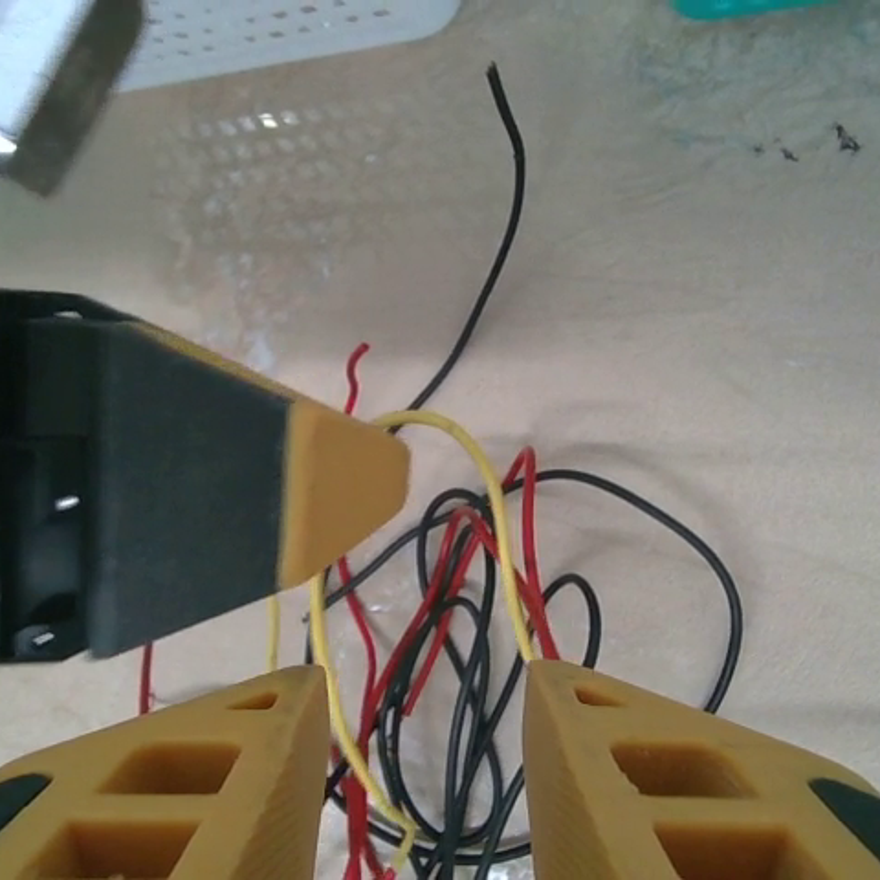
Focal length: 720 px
How far left or right should I steer the arm to line up with the white basket near 197,37 in metres? No need to be exact. Answer in JSON. Count left as positive. -> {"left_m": 0.09}
how far ahead along the gripper direction is the white basket near 197,37
(in metres) No need to be exact. Answer in JSON. -> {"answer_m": 0.23}
wrist view, how much up or down to line the jaws with the white basket near 197,37 in metres? No need to be exact. Answer in JSON. Count down as positive. -> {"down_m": -0.08}
